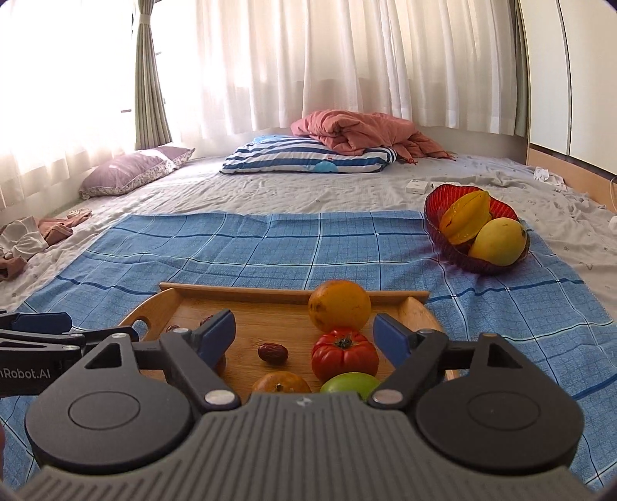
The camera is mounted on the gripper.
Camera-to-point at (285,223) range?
approximately 614 mm
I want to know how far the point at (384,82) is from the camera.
approximately 1382 mm
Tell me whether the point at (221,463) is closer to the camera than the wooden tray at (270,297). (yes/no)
yes
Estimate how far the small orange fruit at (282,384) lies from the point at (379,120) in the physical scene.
approximately 1214 mm
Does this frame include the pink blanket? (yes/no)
yes
